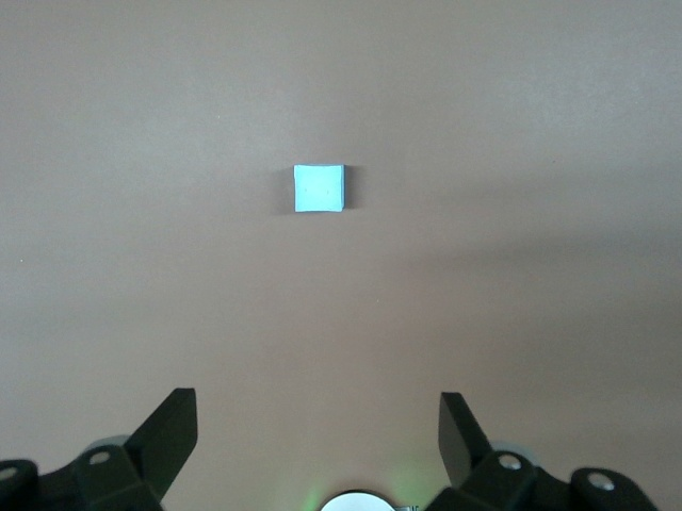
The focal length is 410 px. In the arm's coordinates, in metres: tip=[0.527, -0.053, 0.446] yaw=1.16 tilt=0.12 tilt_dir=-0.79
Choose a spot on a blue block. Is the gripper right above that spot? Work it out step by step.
Blue block: at (318, 183)
Going straight down, the gripper lands at: (350, 241)
Error right in the picture ≈ -0.038 m
Error up in the picture ≈ 0.086 m
Picture right, in the arm's axes = (cos(yaw), sin(yaw)) = (cos(1.16), sin(1.16)) = (0.399, 0.917)
Picture up, in the arm's axes = (-sin(yaw), cos(yaw)) = (-0.917, 0.399)
Move = error right * picture right + error up * picture up = -0.038 * (0.399, 0.917) + 0.086 * (-0.917, 0.399) = (-0.094, -0.001) m
Goal = tip + move = (0.527, -0.053) + (-0.094, -0.001) = (0.433, -0.054) m
Length of the move = sqrt((-0.094)^2 + (-0.001)^2) = 0.094 m
Lined up (within 0.02 m)? 0.094 >= 0.02, so no
